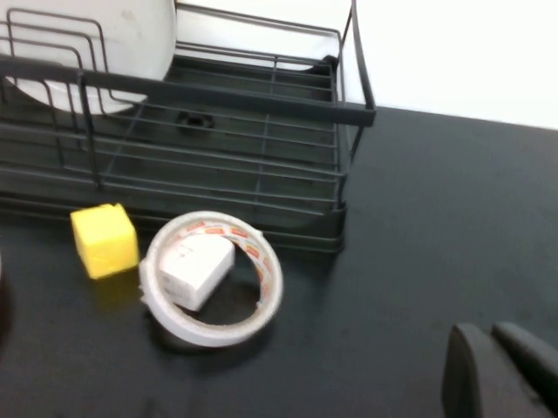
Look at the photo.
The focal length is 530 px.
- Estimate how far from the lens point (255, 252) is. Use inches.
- 15.9 inches
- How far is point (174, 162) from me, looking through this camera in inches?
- 19.3 inches
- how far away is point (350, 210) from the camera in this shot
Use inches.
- 19.5 inches
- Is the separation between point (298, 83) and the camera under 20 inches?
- No
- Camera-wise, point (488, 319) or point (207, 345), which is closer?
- Point (207, 345)
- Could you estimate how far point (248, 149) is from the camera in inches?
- 21.1 inches
